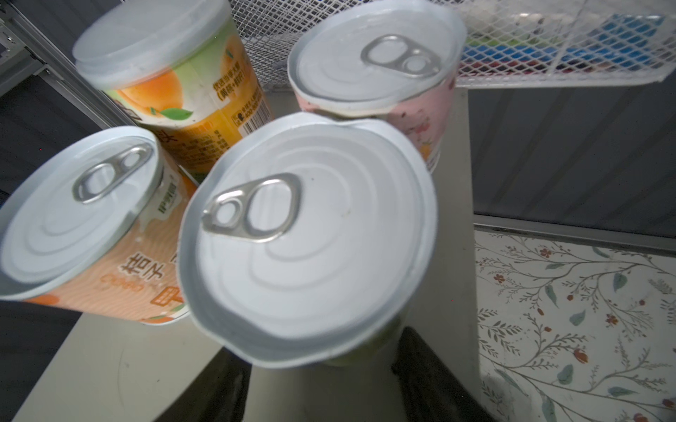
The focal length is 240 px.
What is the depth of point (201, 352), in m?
0.12
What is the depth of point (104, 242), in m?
0.08
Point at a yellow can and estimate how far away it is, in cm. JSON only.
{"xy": [163, 55], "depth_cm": 9.7}
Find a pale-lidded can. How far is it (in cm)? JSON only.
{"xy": [90, 218], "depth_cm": 9.0}
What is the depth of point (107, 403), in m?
0.11
